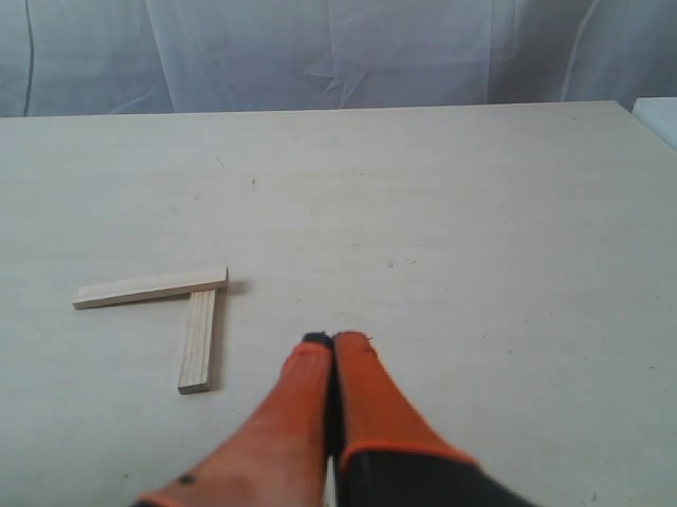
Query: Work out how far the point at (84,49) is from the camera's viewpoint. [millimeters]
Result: 764 mm
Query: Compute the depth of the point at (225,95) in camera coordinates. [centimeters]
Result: 79.6 cm
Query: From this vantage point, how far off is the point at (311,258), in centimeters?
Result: 42.9 cm
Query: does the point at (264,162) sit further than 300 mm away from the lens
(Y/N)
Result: Y
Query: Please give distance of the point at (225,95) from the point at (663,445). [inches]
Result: 27.4 in
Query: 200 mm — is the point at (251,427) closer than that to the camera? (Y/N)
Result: Y
